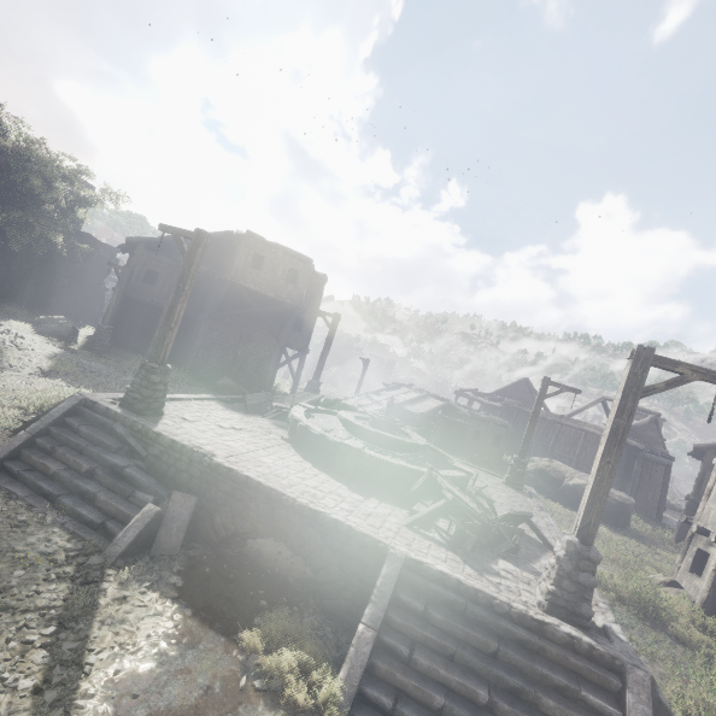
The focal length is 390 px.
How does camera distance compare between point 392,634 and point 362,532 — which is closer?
point 392,634

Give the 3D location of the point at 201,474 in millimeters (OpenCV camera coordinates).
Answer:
(-3202, 2388, 7997)

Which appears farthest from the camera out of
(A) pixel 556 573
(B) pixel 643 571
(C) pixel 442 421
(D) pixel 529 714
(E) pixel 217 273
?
(C) pixel 442 421

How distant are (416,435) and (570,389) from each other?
7265 mm

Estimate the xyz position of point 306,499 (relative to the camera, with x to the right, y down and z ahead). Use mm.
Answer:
(-987, 2736, 7506)

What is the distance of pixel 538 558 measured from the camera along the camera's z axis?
28.9ft

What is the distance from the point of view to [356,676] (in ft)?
17.8

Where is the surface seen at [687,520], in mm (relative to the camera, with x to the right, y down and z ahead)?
(12964, 6377, 15101)

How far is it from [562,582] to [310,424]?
700 cm

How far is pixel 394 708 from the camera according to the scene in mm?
5370

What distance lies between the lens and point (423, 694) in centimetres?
537

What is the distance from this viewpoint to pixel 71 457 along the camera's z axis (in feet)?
26.3

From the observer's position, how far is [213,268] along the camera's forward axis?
2439cm

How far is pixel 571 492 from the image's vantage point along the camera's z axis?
77.5 feet

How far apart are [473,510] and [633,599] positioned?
7.33 m

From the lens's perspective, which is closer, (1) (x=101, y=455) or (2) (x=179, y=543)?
(2) (x=179, y=543)

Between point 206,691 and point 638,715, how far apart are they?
5.64 metres

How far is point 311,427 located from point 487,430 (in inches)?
846

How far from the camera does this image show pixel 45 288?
106ft

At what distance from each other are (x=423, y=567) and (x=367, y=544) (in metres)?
1.03

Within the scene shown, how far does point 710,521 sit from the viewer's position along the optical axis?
1426cm

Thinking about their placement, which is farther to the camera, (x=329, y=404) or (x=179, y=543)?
(x=329, y=404)

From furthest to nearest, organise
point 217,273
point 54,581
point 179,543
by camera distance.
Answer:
point 217,273
point 179,543
point 54,581
